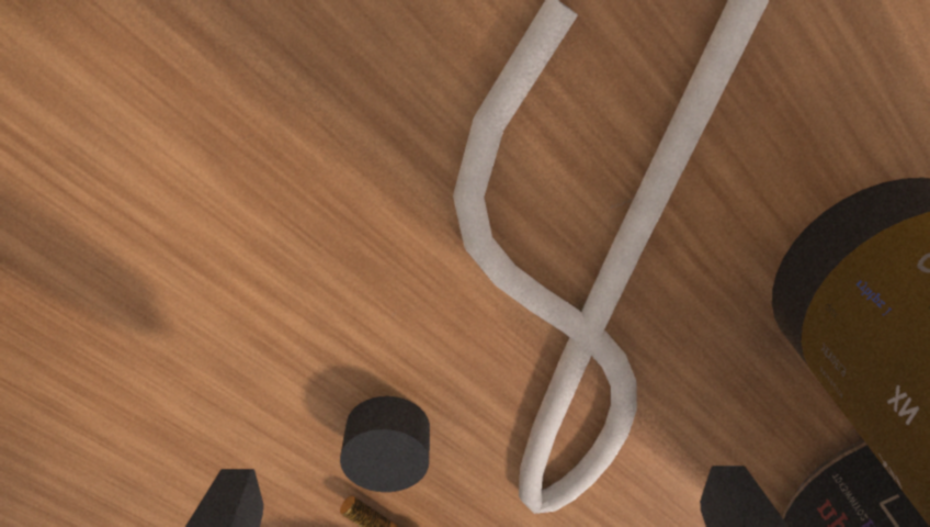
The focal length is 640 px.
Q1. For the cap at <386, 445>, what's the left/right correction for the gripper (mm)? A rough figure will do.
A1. 23 mm to the left

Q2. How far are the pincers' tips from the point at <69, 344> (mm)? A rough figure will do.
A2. 105 mm

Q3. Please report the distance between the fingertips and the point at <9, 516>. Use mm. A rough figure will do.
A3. 146 mm

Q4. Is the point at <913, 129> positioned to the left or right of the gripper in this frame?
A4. Right

